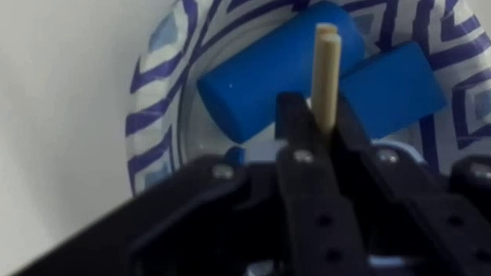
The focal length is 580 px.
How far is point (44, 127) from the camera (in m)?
0.215
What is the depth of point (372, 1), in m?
0.224
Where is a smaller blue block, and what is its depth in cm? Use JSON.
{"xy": [390, 88], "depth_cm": 21.9}
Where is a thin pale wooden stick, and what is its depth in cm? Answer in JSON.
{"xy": [328, 103], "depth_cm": 15.3}
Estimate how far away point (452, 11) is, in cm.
21.1
